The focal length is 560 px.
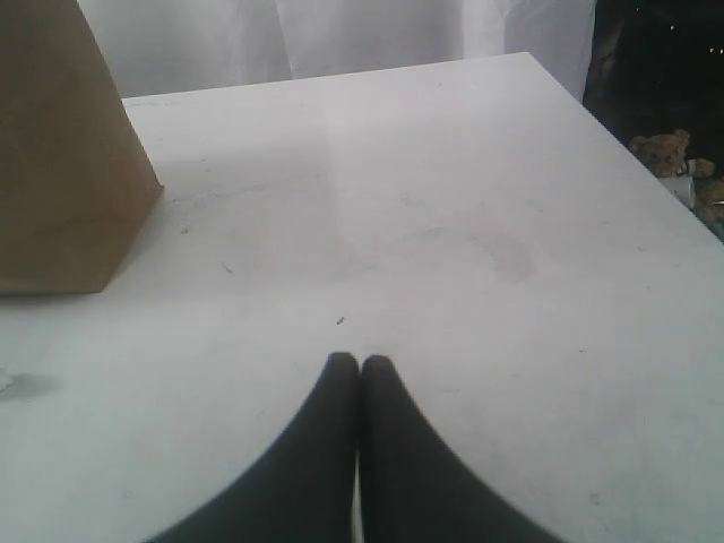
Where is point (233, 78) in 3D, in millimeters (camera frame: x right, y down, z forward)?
(-178, -242, 786)

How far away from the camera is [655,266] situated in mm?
359

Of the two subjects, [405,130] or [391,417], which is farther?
[405,130]

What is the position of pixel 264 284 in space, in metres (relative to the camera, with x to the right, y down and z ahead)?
(-0.067, 0.024, 0.391)

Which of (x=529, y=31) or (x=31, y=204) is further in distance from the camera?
(x=529, y=31)

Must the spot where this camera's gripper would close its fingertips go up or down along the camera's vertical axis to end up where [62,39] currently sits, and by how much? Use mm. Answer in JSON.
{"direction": "up", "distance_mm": 165}

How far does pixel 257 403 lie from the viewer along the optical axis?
0.31 metres

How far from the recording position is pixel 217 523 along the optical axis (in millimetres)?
61

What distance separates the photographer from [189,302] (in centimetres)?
38.5

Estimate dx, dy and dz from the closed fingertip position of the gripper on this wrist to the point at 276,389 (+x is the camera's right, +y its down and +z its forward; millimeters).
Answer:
(-46, 46, 193)

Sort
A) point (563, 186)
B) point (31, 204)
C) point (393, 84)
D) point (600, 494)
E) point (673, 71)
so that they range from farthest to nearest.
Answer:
point (673, 71)
point (393, 84)
point (563, 186)
point (31, 204)
point (600, 494)

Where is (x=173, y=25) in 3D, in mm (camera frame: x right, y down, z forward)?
(-245, -295, 737)

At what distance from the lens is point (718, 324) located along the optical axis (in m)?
0.32

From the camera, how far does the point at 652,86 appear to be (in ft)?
5.82

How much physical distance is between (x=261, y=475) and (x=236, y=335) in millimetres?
288

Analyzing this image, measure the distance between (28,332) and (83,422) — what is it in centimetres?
10.7

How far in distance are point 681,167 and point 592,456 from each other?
4.566ft

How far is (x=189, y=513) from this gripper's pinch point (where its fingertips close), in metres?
0.18

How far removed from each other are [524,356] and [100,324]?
0.28 meters

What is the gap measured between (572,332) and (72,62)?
0.35 meters

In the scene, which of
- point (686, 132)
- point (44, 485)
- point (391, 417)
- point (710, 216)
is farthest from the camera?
point (686, 132)

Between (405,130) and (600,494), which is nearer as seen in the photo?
(600,494)

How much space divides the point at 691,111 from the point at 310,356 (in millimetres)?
1684

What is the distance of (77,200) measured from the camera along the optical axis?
0.39 m

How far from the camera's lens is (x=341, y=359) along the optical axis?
1.011ft

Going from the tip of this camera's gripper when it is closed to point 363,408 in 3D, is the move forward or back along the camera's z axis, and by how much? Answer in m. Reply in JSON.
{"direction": "back", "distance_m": 0.025}

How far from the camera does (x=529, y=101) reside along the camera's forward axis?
590 millimetres
